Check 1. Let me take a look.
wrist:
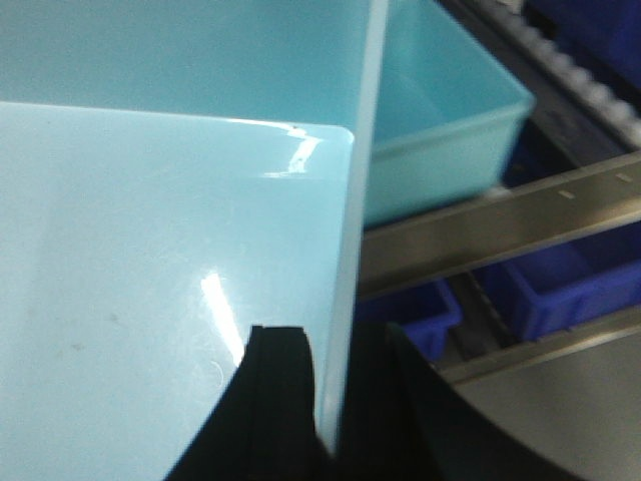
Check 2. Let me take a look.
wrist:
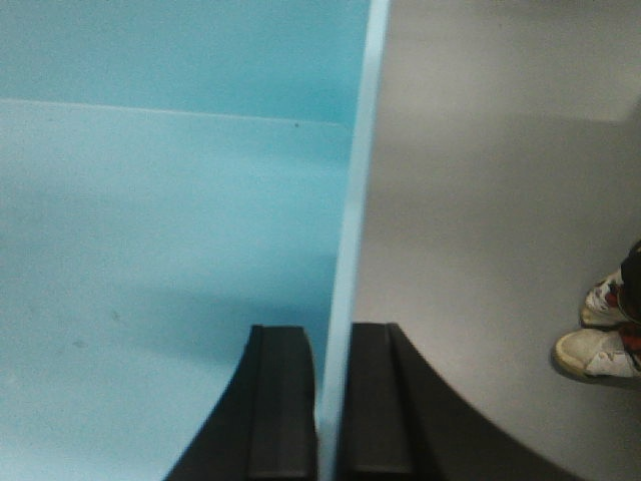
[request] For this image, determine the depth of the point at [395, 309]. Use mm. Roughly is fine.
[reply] roughly 1239 millimeters
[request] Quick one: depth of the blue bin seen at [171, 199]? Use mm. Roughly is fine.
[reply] roughly 212 millimeters
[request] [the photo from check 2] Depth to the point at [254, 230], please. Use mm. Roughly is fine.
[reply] roughly 210 millimeters
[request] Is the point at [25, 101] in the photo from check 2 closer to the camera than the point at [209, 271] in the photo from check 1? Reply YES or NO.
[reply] NO
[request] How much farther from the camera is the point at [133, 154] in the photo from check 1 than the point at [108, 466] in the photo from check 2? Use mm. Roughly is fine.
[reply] 30 millimeters
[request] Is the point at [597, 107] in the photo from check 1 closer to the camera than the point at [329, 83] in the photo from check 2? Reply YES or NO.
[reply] NO
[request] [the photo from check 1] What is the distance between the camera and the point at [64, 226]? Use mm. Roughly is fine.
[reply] roughly 212 millimeters
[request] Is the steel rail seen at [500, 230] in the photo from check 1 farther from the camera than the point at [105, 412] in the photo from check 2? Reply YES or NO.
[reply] YES
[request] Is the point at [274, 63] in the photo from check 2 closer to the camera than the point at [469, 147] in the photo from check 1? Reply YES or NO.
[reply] YES
